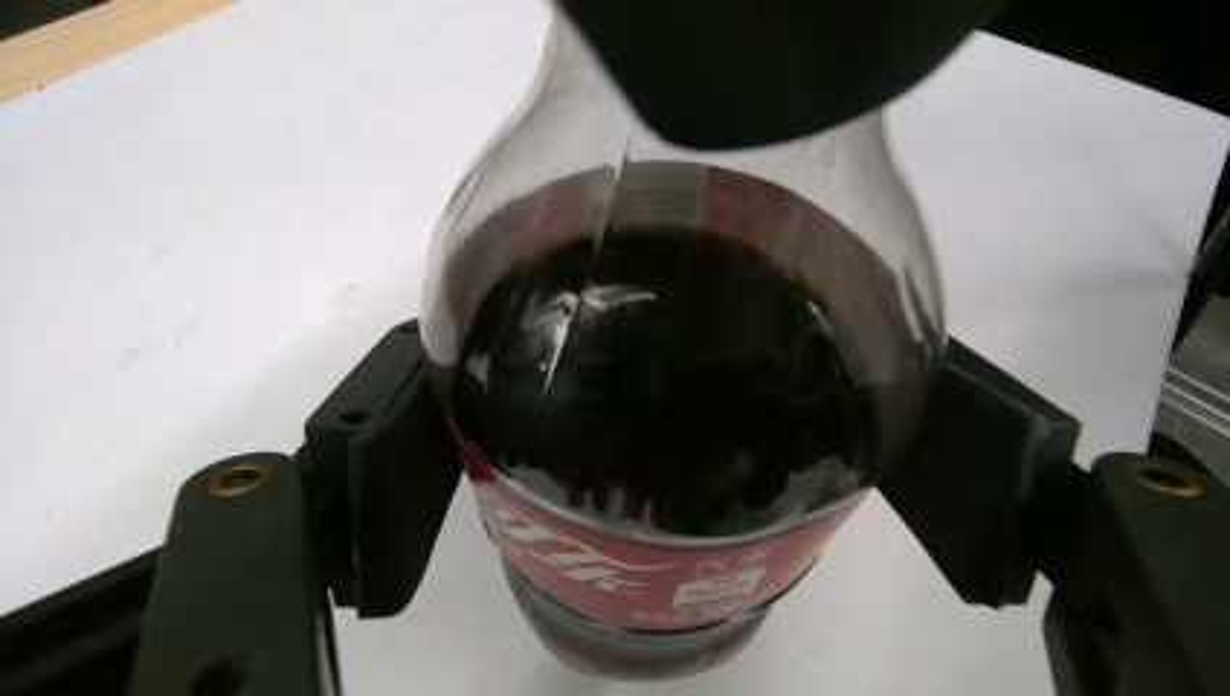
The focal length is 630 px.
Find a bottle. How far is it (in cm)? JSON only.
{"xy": [686, 326], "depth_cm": 6.5}
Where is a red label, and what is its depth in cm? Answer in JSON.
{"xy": [648, 587], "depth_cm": 7.9}
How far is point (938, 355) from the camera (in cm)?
8.4
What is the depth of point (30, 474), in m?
0.201
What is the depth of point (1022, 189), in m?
0.308
